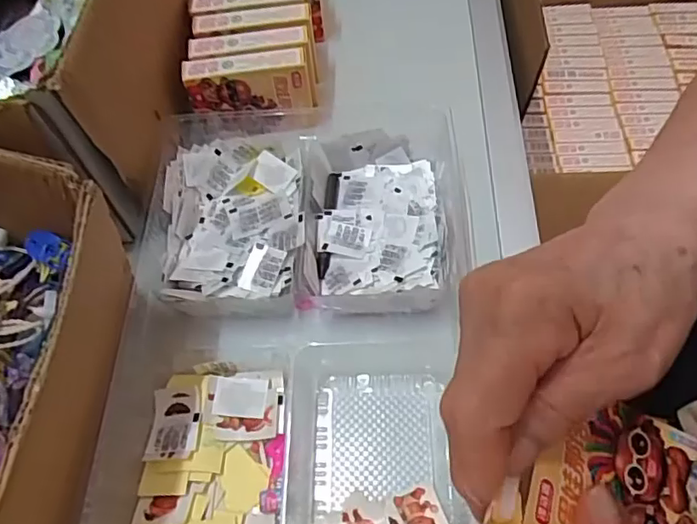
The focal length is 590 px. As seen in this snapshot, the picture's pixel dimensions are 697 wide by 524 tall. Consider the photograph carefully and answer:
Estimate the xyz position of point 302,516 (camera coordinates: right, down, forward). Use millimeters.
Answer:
(-26, 144, 332)

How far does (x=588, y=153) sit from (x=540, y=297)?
2.105ft

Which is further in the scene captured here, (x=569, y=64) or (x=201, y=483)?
(x=569, y=64)

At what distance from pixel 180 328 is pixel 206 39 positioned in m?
0.22

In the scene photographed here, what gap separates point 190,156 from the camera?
42.3 centimetres

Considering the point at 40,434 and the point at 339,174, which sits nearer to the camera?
the point at 40,434

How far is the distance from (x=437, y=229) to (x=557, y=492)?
215 millimetres

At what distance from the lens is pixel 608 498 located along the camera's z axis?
20.7cm

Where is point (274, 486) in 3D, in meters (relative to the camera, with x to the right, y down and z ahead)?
(-0.042, 0.129, 0.336)

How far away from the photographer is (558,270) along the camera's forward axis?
19.8 cm

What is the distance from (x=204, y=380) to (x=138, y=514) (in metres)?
0.08

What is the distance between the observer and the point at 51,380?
0.801ft

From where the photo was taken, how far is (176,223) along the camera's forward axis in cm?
40.4

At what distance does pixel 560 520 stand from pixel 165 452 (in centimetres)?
22.6

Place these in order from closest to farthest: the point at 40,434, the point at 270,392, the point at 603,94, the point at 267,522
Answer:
the point at 40,434 < the point at 267,522 < the point at 270,392 < the point at 603,94

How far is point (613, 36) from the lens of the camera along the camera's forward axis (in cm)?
85.3

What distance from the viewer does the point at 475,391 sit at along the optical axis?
0.19 metres

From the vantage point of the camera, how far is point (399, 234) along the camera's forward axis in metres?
0.40

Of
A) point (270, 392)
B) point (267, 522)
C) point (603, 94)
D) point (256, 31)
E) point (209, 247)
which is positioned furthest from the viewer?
point (603, 94)

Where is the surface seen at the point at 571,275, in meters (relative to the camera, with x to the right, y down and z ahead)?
(0.074, 0.004, 0.195)

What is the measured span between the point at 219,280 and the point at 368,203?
0.12 m

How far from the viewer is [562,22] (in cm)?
86.2

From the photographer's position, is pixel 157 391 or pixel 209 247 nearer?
pixel 157 391
